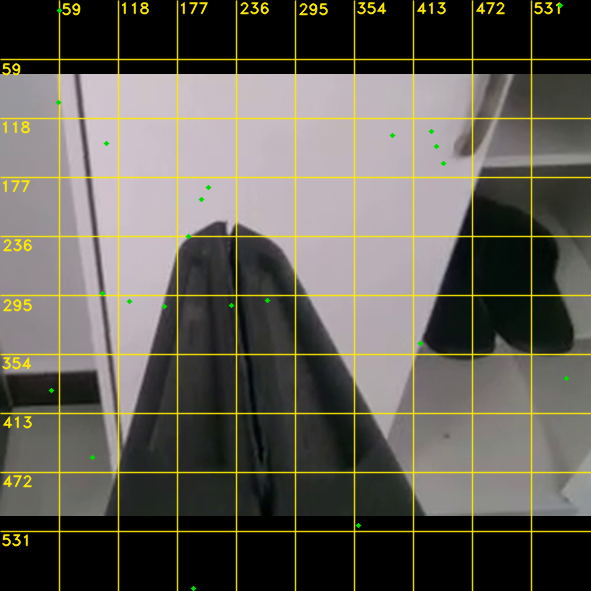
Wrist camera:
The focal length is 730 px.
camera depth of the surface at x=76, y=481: 1001 millimetres
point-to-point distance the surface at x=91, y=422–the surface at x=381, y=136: 747 millimetres
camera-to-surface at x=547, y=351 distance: 763 millimetres
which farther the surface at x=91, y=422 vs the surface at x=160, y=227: the surface at x=91, y=422
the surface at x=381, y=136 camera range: 485 millimetres
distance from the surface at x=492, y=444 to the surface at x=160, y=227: 606 millimetres
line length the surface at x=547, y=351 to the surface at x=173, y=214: 436 millimetres
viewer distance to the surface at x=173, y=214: 499 millimetres
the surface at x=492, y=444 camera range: 954 millimetres
